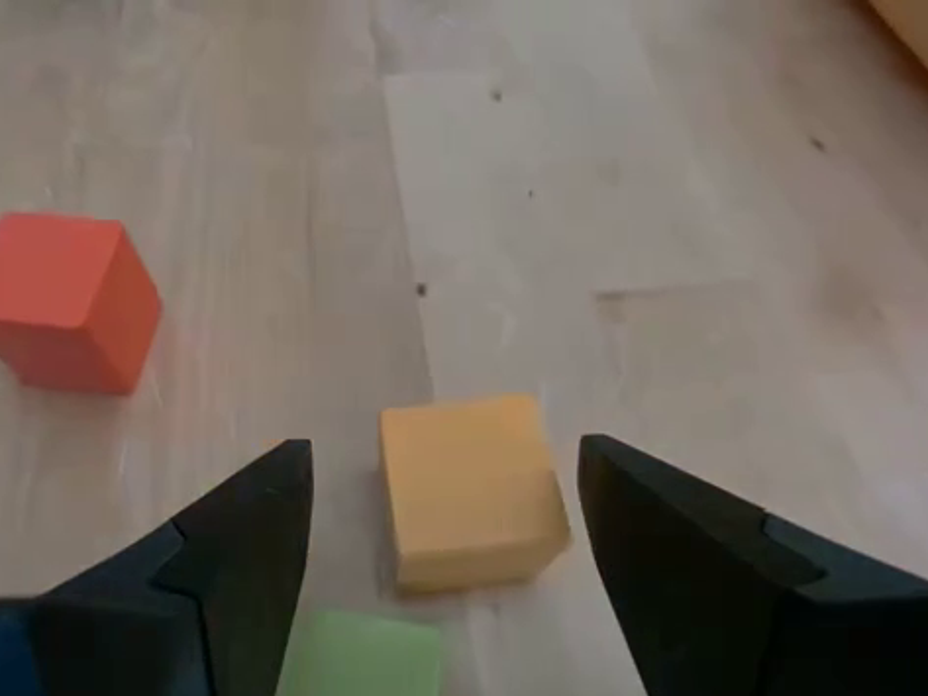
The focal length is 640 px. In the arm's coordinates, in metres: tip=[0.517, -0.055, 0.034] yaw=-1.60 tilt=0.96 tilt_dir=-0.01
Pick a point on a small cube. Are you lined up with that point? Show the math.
Small cube: at (469, 471)
Spot straight below the gripper: (439, 481)
Gap right in the picture ≈ 0.006 m
Gap up in the picture ≈ 0.002 m
Picture right, in the arm's axes = (cos(yaw), sin(yaw)) = (cos(-1.60), sin(-1.60)) = (-0.029, -1.000)
Picture up, in the arm's axes = (-sin(yaw), cos(yaw)) = (1.000, -0.029)
Move = gap right × picture right + gap up × picture up = 0.006 × (-0.029, -1.000) + 0.002 × (1.000, -0.029) = (0.002, -0.006) m
Goal = tip + move = (0.517, -0.055) + (0.002, -0.006) = (0.519, -0.061) m
Distance to move = √(0.002² + (-0.006)²) = 0.006 m
Lined up (within 0.02 m)? 0.006 < 0.02, so yes
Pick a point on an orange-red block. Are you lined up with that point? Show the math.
Orange-red block: at (59, 304)
Spot straight below the gripper: (439, 481)
Gap right in the picture ≈ -0.077 m
Gap up in the picture ≈ 0.038 m
Picture right, in the arm's axes = (cos(yaw), sin(yaw)) = (cos(-1.60), sin(-1.60)) = (-0.029, -1.000)
Picture up, in the arm's axes = (-sin(yaw), cos(yaw)) = (1.000, -0.029)
Move = gap right × picture right + gap up × picture up = -0.077 × (-0.029, -1.000) + 0.038 × (1.000, -0.029) = (0.040, 0.076) m
Goal = tip + move = (0.517, -0.055) + (0.040, 0.076) = (0.557, 0.021) m
Distance to move = √(0.040² + 0.076²) = 0.086 m
Lined up (within 0.02 m)? 0.086 ≥ 0.02, so no
